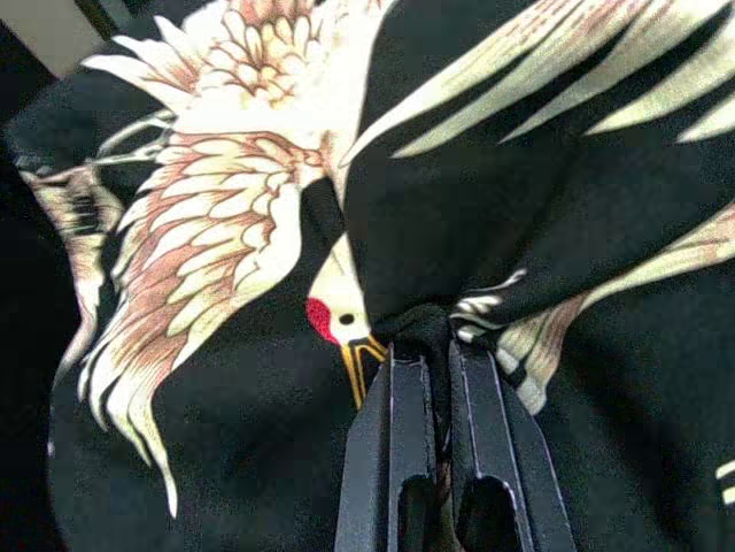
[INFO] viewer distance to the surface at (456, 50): 9 cm
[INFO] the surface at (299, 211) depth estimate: 13 cm
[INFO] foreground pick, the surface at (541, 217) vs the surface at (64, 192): the surface at (541, 217)
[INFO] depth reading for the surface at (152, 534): 11 cm
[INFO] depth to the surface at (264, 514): 10 cm
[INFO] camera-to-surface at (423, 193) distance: 10 cm
